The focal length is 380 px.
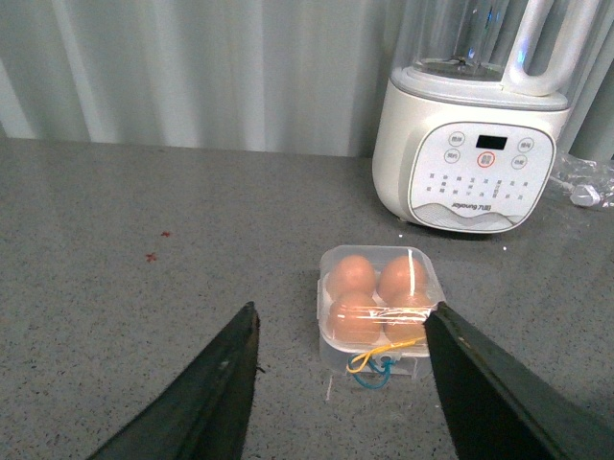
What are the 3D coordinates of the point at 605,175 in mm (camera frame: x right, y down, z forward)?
(452, -90, 573)

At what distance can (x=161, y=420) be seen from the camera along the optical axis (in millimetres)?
61

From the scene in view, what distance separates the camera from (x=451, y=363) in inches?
3.49

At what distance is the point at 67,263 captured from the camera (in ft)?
1.338

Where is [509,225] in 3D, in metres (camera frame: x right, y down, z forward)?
(0.244, -0.012, 0.458)

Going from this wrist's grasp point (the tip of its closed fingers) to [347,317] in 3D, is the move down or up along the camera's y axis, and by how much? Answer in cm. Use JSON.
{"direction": "down", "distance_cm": 3.8}

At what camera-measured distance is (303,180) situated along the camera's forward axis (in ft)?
2.050

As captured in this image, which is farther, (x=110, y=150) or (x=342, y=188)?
(x=110, y=150)

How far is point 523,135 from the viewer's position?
40.0 centimetres

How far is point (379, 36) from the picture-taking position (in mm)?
609

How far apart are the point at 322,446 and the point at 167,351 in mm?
145

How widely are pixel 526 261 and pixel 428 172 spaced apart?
0.540ft

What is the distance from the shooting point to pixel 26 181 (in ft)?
1.879

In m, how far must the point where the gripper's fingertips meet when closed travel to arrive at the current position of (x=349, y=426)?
0.202

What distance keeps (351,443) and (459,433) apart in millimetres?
198

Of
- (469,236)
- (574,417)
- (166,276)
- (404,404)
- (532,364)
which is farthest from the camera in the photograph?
(469,236)

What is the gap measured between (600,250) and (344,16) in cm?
49.4

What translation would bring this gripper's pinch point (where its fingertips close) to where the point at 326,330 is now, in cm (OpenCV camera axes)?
(0.6, 5.0, 18.7)

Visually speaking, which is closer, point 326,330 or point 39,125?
point 326,330

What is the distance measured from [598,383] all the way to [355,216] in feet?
1.021

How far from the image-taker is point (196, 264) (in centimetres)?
41.6

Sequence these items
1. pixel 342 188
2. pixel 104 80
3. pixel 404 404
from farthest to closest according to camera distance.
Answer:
pixel 104 80
pixel 342 188
pixel 404 404

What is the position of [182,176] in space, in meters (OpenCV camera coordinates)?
(-0.201, -0.095, 0.619)

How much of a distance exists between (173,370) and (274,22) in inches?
21.28

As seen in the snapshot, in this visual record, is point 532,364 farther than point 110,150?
No

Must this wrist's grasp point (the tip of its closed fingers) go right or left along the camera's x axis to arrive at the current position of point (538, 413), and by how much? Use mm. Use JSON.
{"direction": "right", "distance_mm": 30}

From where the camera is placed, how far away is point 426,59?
0.482 meters
